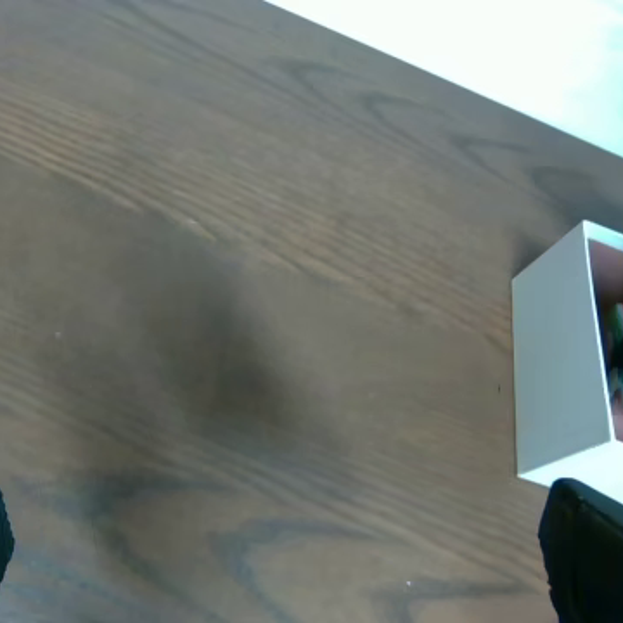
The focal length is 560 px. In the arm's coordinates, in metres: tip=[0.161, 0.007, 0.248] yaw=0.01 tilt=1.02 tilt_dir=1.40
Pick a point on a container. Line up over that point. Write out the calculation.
Container: pixel (561, 371)
Where the gripper would land: (125, 604)
Error right in the image ≈ 0.288 m
Error up in the image ≈ 0.155 m
Image right, in the arm's axes = (cos(yaw), sin(yaw)) = (cos(0.01), sin(0.01)) = (1.000, 0.010)
Image up, in the arm's axes = (-sin(yaw), cos(yaw)) = (-0.010, 1.000)
Move = error right × image right + error up × image up = 0.288 × (1.000, 0.010) + 0.155 × (-0.010, 1.000) = (0.286, 0.158) m
New position = tip + move = (0.161, 0.007) + (0.286, 0.158) = (0.447, 0.165) m
Distance to move = √(0.286² + 0.158²) = 0.327 m
Lined up before moving (within 0.02 m)? 0.327 ≥ 0.02, so no
